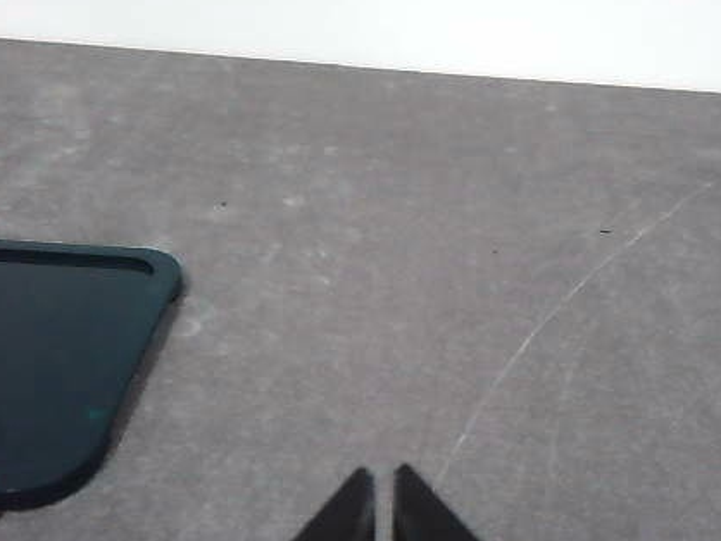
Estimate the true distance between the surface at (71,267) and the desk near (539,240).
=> roughly 24.5 cm
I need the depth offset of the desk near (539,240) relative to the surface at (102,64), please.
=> Estimated -21.2 cm.
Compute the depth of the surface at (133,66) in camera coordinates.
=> It's about 64.5 cm away.
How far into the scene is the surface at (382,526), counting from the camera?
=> Close to 25.5 cm.
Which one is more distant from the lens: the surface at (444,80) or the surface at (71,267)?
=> I think the surface at (444,80).
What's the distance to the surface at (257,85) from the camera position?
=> About 62.5 cm.
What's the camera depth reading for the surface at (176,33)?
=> It's roughly 67.3 cm from the lens.
